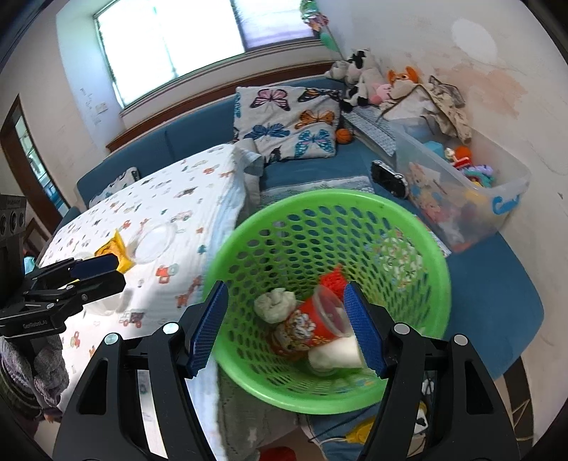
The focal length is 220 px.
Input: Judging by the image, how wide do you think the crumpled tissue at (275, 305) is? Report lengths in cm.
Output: 6.1 centimeters
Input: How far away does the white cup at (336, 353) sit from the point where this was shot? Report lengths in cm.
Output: 27.9 centimeters
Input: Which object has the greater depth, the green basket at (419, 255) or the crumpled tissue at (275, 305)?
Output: The crumpled tissue
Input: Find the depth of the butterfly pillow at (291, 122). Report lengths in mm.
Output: 1049 millimeters
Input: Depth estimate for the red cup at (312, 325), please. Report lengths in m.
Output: 0.270 meters
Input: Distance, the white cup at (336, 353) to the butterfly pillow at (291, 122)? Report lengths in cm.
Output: 106.5 centimeters
